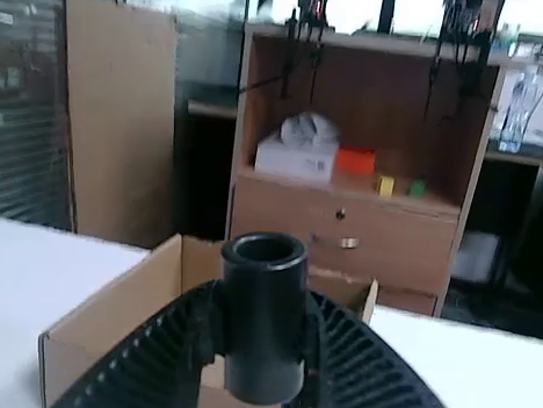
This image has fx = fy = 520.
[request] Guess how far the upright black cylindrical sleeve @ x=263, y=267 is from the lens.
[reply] About 4.8 inches from the camera.
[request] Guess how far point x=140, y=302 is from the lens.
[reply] About 15.5 inches from the camera.
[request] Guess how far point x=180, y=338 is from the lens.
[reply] About 4.4 inches from the camera.
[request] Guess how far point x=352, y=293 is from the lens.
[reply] About 17.3 inches from the camera.
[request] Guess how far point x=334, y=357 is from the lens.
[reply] About 4.2 inches from the camera.
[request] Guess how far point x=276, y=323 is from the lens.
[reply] About 5.0 inches from the camera.
